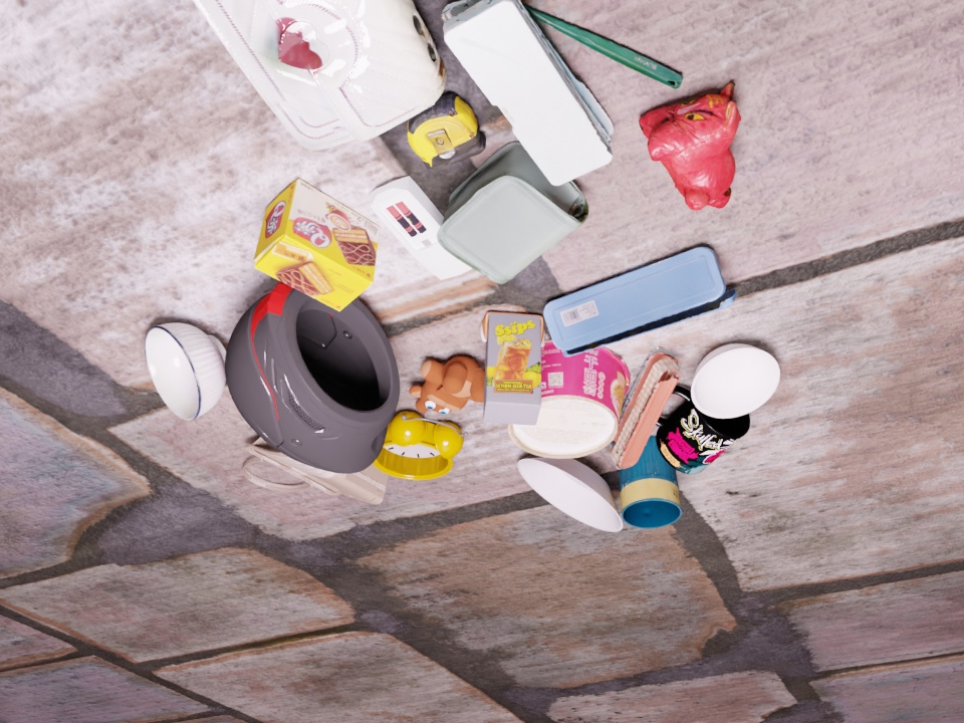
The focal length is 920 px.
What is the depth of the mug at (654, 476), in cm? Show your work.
Edge pixels: (649, 437), (660, 527)
Physical size ≈ 12.9 cm
Apparent size = √((660 − 649)² + (527 − 437)²) = 91 px
Depth = focal length × physical size ÷ apparent size = 920 × 12.9 ÷ 91 = 130.4 cm
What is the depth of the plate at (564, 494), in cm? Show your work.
Edge pixels: (519, 459), (623, 528)
Physical size ≈ 17.8 cm
Apparent size = √((623 − 519)² + (528 − 459)²) = 125 px
Depth = focal length × physical size ÷ apparent size = 920 × 17.8 ÷ 125 = 131.0 cm
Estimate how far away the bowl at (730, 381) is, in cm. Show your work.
Edge pixels: (691, 381), (780, 381)
Physical size ≈ 10.9 cm
Apparent size = 780 − 691 = 89 px
Depth = focal length × physical size ÷ apparent size = 920 × 10.9 ÷ 89 = 112.7 cm
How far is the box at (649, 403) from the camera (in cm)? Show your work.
Edge pixels: (670, 354), (614, 464)
Physical size ≈ 15.8 cm
Apparent size = √((670 − 614)² + (464 − 354)²) = 123 px
Depth = focal length × physical size ÷ apparent size = 920 × 15.8 ÷ 123 = 118.2 cm
